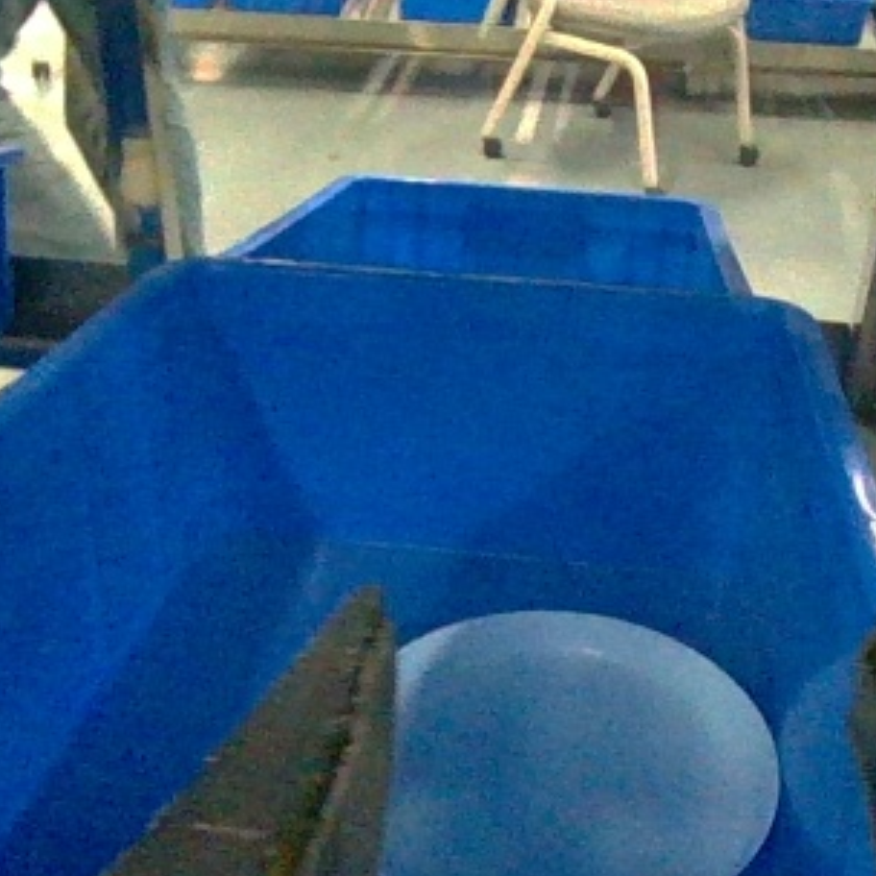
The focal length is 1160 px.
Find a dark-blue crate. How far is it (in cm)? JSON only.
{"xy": [413, 226], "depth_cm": 104.8}
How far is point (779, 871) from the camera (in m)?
0.446
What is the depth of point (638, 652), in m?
0.551
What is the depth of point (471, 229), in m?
1.047
